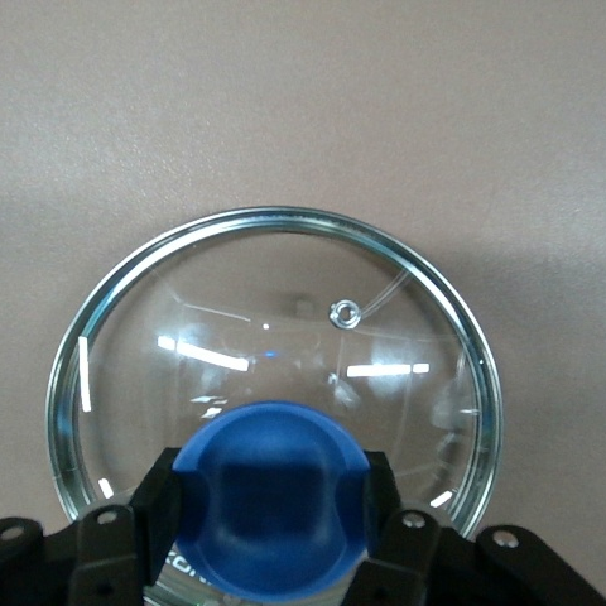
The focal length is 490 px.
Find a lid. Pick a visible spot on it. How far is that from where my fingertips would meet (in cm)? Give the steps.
Where the fingertips would meet: pixel (273, 493), depth ≈ 16.4 cm
Lid: pixel (248, 306), depth ≈ 19.5 cm
Forward = object depth - fingertip depth = 19.5 - 16.4 = 3.1 cm
Right of the fingertips ≈ -1.2 cm
Down from the fingertips ≈ -6.3 cm
Total distance = sqrt(forward^2 + right^2 + down^2) = sqrt(3.1^2 + (-1.2)^2 + (-6.3)^2) = 7.1 cm
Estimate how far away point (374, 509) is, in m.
0.13
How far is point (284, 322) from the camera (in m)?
0.20
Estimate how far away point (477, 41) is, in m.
0.18
